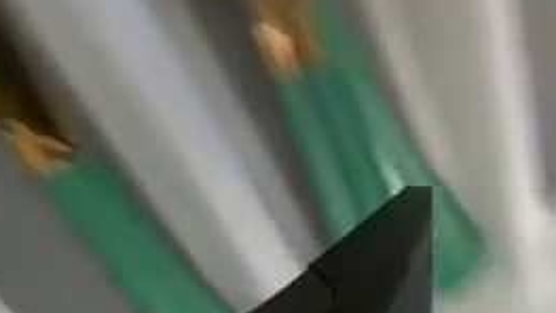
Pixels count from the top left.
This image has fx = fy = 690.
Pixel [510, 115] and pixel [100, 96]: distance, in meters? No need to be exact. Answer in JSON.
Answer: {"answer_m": 0.09}
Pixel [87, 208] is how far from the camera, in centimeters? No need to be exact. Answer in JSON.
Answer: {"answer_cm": 13}
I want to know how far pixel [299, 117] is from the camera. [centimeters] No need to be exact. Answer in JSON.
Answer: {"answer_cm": 14}
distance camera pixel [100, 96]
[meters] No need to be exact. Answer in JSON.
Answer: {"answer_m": 0.12}
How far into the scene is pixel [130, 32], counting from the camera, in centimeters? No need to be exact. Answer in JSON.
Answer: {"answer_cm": 11}
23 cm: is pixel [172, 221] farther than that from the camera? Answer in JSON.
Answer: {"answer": false}
